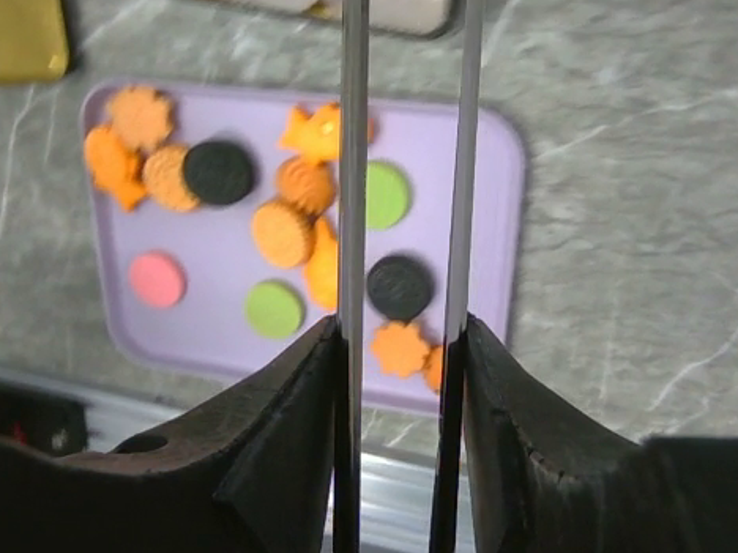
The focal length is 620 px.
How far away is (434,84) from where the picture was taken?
37.7 cm

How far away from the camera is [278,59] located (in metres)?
0.400

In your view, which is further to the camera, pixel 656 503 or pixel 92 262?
pixel 92 262

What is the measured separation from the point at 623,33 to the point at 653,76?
3.0 centimetres

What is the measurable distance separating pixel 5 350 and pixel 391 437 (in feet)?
1.150

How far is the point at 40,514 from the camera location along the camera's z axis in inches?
1.66

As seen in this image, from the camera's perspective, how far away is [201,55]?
41.5 cm

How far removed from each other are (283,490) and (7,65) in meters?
0.475

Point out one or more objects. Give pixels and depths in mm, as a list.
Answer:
- tray (208, 249): 465 mm

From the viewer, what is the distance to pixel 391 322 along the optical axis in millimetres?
432

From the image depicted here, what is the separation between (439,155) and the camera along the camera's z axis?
0.389m

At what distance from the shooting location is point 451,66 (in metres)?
0.370

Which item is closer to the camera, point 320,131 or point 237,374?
point 320,131

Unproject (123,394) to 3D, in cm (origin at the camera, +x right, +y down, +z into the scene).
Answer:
(-20.7, 10.0, 55.0)

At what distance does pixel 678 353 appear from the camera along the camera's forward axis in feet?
1.293

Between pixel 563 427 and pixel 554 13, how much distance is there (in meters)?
0.323

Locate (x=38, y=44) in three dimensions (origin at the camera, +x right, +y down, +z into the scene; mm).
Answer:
(-229, -161, 443)

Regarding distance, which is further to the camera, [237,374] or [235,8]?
[237,374]
